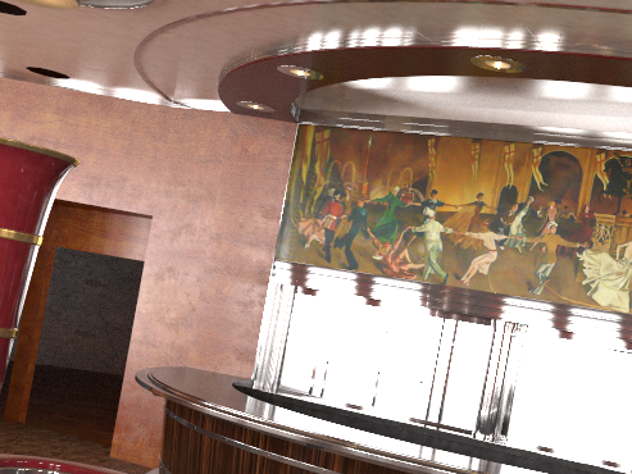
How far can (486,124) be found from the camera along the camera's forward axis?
32.8ft

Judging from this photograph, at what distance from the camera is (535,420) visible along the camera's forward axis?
31.5ft

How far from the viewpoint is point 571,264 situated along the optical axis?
945 centimetres

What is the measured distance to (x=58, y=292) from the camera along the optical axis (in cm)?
2147

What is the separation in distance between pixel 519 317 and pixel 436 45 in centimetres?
319

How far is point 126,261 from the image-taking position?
872 inches

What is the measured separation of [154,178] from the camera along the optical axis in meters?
11.6

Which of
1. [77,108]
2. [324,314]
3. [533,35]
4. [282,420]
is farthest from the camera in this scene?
[77,108]

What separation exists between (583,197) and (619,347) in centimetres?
129

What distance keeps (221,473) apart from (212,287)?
3462mm

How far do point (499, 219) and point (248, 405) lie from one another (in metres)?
3.09

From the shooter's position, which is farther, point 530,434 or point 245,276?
point 245,276

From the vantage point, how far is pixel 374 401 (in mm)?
10445

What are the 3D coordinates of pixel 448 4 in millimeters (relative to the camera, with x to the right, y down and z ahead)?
(743, -1297, 6471)

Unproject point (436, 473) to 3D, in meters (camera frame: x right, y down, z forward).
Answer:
(0.68, 1.34, 6.34)

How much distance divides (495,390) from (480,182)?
183cm

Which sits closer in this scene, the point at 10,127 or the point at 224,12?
the point at 224,12

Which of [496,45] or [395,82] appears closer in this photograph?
[496,45]

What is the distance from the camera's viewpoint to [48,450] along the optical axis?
36.4 feet

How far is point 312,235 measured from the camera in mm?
10844

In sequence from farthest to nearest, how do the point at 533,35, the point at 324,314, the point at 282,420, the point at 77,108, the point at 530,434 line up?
the point at 77,108 → the point at 324,314 → the point at 530,434 → the point at 282,420 → the point at 533,35

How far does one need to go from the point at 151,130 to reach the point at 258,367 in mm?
2639

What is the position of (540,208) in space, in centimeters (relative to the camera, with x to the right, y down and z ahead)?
(192, -24, 968)
